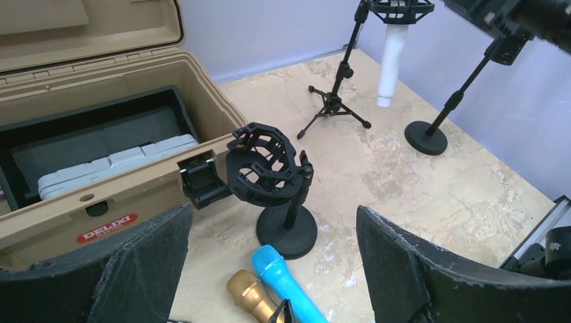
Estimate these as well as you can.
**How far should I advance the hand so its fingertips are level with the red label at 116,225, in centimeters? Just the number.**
12.8

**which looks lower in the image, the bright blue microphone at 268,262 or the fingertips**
The bright blue microphone at 268,262.

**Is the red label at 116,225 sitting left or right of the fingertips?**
left

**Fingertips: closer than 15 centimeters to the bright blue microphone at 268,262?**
No.

